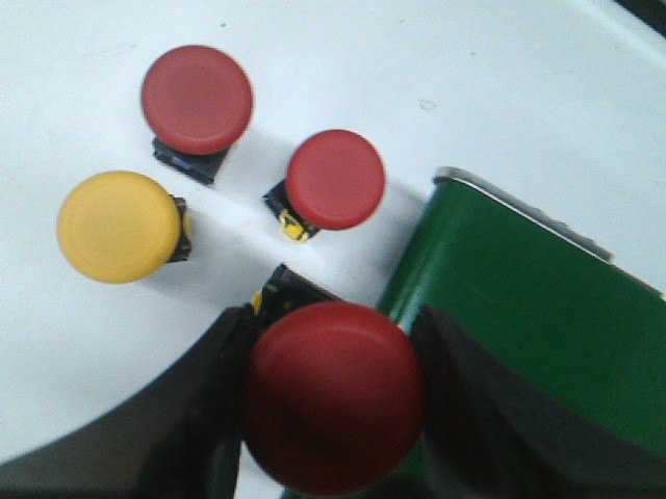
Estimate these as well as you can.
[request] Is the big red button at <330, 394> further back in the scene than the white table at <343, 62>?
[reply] No
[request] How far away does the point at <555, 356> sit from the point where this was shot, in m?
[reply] 0.211 metres
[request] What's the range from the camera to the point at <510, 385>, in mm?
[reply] 87 millimetres
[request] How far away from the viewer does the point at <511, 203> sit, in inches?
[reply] 8.2 inches
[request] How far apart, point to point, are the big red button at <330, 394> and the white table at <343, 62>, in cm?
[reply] 20.7 centimetres
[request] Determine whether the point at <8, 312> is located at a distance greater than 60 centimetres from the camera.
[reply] No
